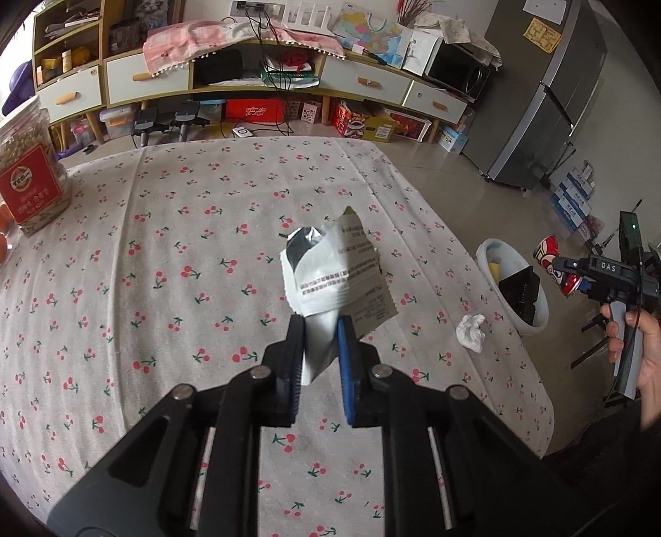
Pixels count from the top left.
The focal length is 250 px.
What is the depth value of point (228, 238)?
9.0in
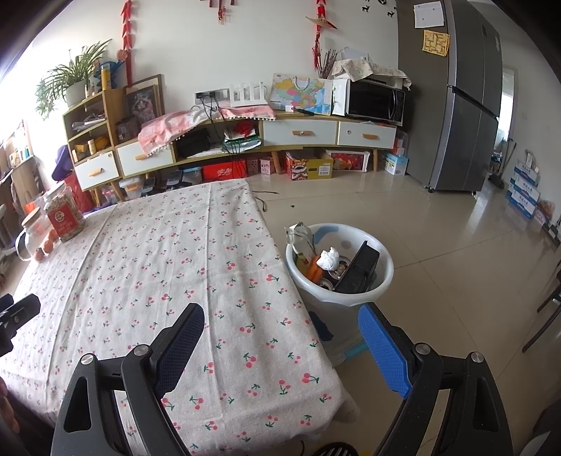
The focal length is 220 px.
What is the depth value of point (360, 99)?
41.8in
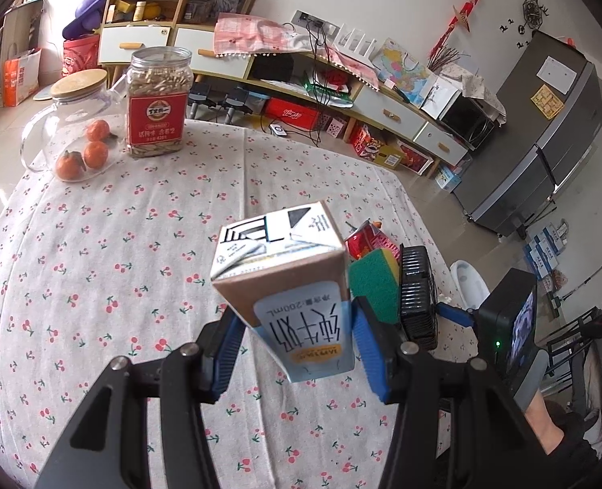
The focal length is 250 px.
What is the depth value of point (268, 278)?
3.4in
